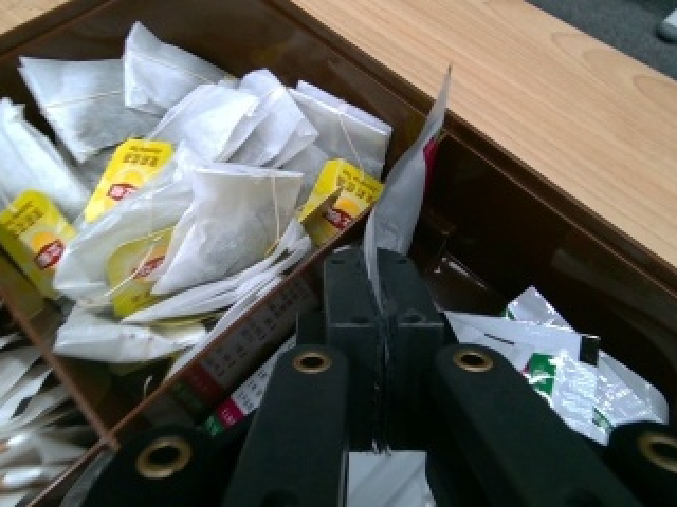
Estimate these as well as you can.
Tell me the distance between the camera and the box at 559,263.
That's 14.1 cm.
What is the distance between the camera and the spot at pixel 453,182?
That's 15.3 cm.
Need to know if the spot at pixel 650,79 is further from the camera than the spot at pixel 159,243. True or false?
True
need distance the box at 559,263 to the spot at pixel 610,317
Approximately 2.2 cm.
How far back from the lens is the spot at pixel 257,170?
I'd say 13.9 cm.
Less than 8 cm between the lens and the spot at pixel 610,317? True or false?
False
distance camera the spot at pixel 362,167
The spot at pixel 362,167 sits about 16.6 cm away.
